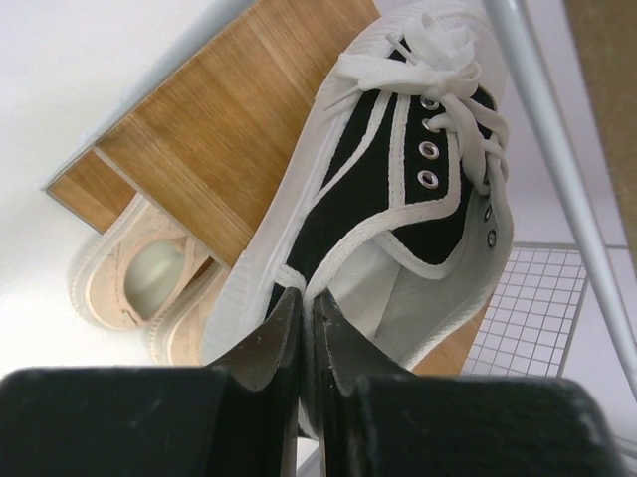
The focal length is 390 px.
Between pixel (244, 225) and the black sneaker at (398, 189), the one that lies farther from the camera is pixel (244, 225).
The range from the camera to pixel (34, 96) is 33.4 cm.
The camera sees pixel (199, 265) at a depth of 34.8 cm.
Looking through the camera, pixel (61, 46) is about 34.5 cm away.
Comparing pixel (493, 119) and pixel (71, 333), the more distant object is pixel (71, 333).
